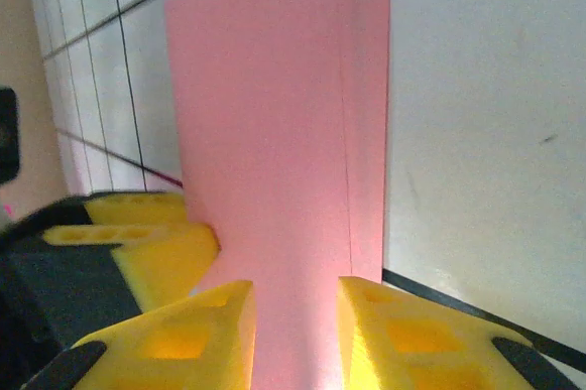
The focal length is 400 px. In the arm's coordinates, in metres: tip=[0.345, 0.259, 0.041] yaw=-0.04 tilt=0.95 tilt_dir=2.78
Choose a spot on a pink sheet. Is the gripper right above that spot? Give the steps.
Pink sheet: at (268, 90)
Spot straight below the gripper: (375, 263)
Gap right in the image ≈ -0.044 m
Gap up in the image ≈ 0.046 m
Image right, in the arm's axes = (cos(yaw), sin(yaw)) = (cos(-0.04), sin(-0.04)) = (0.999, -0.040)
Image up, in the arm's axes = (-sin(yaw), cos(yaw)) = (0.040, 0.999)
Move = gap right * image right + gap up * image up = -0.044 * (0.999, -0.040) + 0.046 * (0.040, 0.999) = (-0.042, 0.048) m
New position = tip + move = (0.345, 0.259) + (-0.042, 0.048) = (0.303, 0.307) m
Distance to move = sqrt((-0.042)^2 + 0.048^2) = 0.064 m
Lined up (within 0.02 m)? 0.064 >= 0.02, so no
